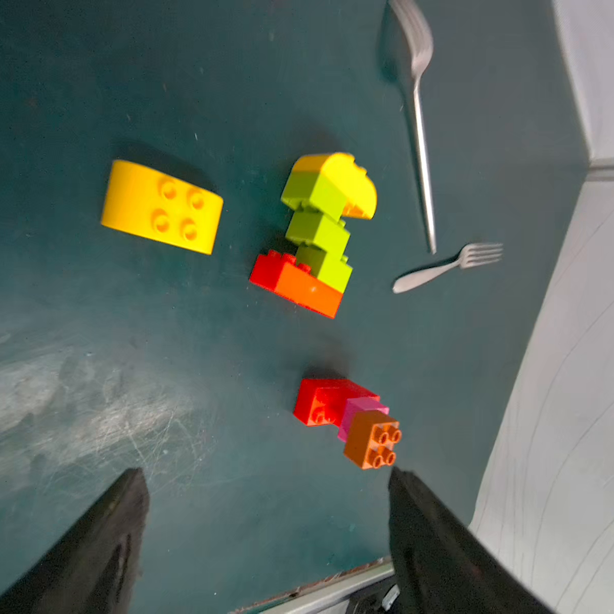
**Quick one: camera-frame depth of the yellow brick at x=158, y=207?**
176 mm

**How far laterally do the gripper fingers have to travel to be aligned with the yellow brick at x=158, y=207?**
left: 57 mm

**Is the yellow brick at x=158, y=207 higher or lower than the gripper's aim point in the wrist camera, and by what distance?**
up: 46 mm

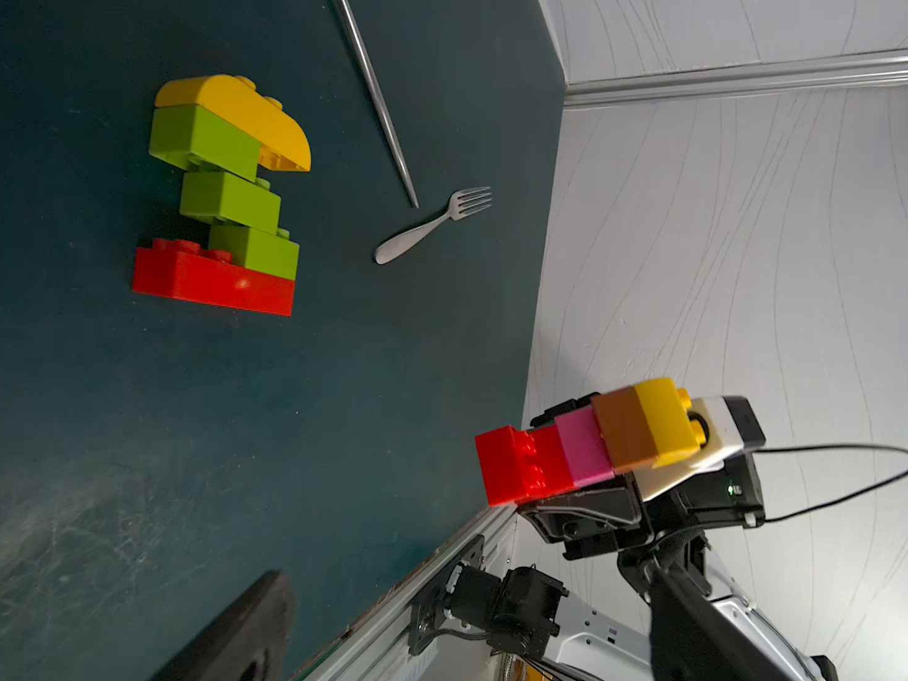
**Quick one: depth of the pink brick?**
210 mm

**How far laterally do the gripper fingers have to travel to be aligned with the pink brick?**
right: 58 mm

